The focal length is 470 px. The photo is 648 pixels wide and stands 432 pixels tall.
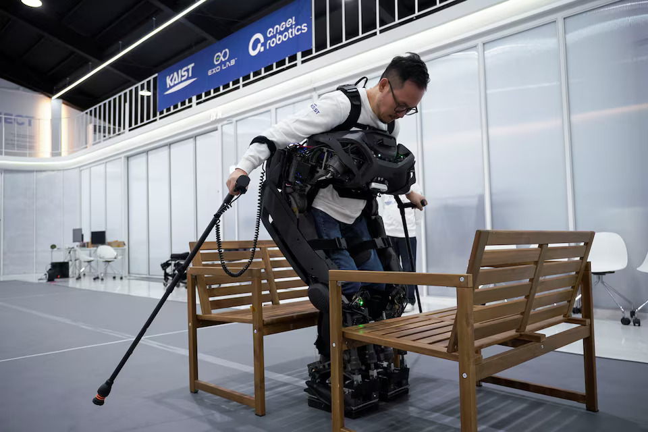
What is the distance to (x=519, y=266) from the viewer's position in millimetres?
1474

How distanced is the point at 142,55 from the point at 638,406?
13.8 m

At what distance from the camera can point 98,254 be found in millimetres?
10320

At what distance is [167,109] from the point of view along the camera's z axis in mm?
13000

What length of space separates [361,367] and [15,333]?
3582 mm

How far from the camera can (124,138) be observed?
38.1ft

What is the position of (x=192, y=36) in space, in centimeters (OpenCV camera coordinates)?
(-336, -456, 1191)

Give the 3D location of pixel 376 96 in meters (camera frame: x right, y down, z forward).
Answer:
(0.22, -0.50, 1.94)

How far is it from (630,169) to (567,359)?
247 cm

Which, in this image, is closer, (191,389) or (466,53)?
(191,389)

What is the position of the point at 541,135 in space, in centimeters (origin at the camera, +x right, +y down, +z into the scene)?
(226, -84, 487)

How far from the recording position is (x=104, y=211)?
42.5 ft

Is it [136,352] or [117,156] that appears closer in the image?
[136,352]

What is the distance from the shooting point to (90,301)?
252 inches

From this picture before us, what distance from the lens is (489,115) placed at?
5262 millimetres

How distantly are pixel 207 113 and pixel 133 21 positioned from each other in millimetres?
4606

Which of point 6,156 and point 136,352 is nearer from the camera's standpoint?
point 136,352

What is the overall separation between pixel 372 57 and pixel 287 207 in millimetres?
4735

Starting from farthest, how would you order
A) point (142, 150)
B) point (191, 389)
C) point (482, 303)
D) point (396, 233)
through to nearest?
point (142, 150), point (396, 233), point (191, 389), point (482, 303)

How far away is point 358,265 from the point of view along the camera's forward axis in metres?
2.05

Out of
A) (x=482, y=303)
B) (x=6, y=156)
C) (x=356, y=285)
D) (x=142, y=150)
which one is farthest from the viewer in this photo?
(x=6, y=156)

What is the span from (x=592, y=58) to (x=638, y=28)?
42cm

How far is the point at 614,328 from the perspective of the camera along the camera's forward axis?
11.9 ft
